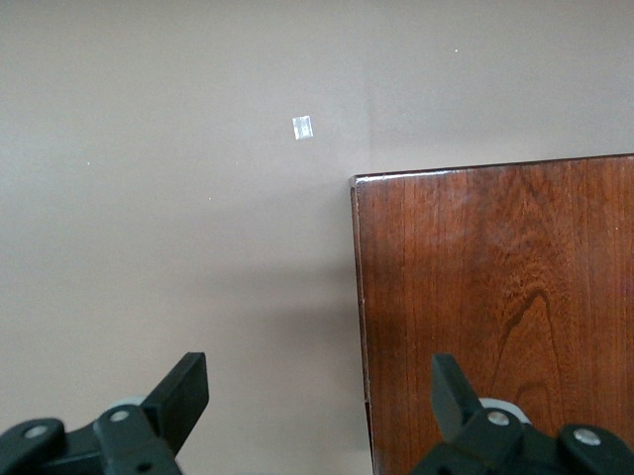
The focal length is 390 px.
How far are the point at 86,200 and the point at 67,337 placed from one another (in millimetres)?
219

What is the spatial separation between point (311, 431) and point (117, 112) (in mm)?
557

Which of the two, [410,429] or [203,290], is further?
[203,290]

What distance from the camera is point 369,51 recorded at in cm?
51.7

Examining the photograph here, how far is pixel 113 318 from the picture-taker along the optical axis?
0.585 m

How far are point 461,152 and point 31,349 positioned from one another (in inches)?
28.20

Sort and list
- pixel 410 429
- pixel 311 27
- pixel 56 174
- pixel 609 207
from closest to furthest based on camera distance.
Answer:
pixel 609 207 → pixel 410 429 → pixel 311 27 → pixel 56 174

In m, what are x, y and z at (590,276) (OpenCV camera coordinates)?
(0.240, 0.031, 0.337)

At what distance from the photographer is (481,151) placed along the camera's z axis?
529 millimetres

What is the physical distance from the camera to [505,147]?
0.527 metres

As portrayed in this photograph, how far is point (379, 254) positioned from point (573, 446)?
255 millimetres

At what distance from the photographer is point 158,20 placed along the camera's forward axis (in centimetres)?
52.1

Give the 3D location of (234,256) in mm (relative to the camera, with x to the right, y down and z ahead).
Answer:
(-126, 22, 564)

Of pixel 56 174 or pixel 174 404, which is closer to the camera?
pixel 174 404

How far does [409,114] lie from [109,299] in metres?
0.519

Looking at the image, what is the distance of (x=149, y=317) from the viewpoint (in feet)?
1.911

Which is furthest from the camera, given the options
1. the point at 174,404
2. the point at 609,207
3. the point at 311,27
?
the point at 311,27

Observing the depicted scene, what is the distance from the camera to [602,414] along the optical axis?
35.7 cm

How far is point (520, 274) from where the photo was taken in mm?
340

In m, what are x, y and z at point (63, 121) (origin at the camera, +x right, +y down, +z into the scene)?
(-0.368, -0.173, 0.546)

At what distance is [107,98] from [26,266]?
28.5 cm

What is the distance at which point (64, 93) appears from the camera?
540 mm
